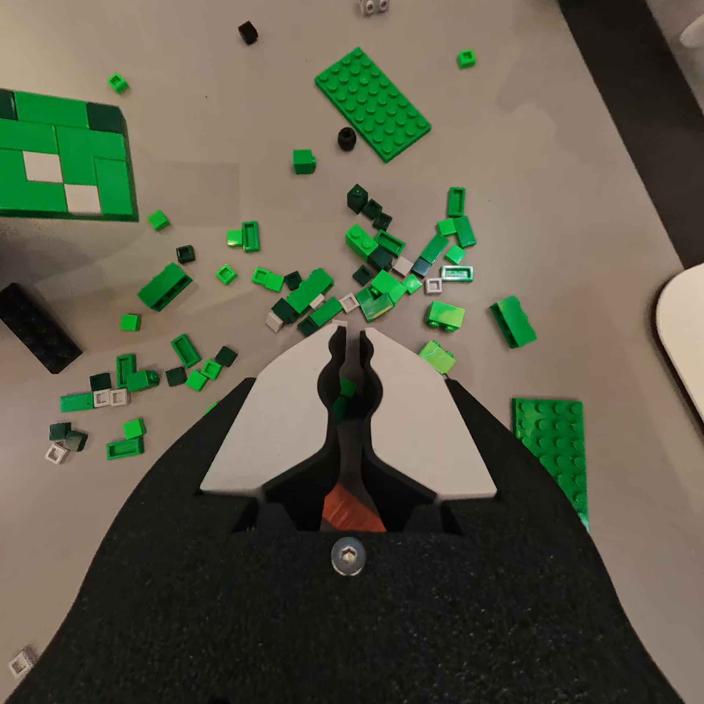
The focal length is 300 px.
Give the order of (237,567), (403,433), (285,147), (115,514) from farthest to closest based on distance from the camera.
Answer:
(285,147), (115,514), (403,433), (237,567)

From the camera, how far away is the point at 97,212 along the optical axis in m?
0.089

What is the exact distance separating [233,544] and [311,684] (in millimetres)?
22

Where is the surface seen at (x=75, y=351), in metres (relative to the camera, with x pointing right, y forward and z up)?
(-0.139, 0.148, 0.000)

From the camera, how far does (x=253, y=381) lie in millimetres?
93

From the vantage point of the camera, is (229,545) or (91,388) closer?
(229,545)

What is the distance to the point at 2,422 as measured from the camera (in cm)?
14.7

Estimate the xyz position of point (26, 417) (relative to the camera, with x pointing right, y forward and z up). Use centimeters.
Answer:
(-16.3, 14.8, -3.3)

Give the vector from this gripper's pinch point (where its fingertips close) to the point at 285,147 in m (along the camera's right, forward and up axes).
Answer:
(-0.037, 0.020, 0.103)

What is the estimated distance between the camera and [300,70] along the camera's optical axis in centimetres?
16.9

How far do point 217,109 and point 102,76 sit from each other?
7.1 cm

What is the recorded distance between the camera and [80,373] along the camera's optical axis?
0.150 meters

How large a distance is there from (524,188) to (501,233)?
0.029 metres

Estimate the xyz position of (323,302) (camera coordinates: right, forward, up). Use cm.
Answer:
(-1.5, 15.3, 2.6)

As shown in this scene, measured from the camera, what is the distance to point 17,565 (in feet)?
0.457

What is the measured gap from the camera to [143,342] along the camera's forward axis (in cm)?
15.2

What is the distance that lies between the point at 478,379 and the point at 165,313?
16.4 cm

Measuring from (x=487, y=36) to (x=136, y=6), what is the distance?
20.7 centimetres

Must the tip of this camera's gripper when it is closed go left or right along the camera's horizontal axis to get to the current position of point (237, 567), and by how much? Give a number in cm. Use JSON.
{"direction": "left", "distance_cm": 1.9}

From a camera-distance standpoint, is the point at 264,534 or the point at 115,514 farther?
the point at 115,514

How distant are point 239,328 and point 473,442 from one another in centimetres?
12.3

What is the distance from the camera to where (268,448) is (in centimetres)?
7.2

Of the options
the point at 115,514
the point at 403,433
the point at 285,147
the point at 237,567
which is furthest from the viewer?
the point at 285,147

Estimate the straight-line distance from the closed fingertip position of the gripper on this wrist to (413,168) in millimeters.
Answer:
98

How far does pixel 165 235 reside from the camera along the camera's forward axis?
0.520ft

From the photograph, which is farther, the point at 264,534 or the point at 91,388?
the point at 91,388

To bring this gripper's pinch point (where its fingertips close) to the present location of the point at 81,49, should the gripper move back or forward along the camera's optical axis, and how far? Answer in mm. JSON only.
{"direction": "forward", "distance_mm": 28}
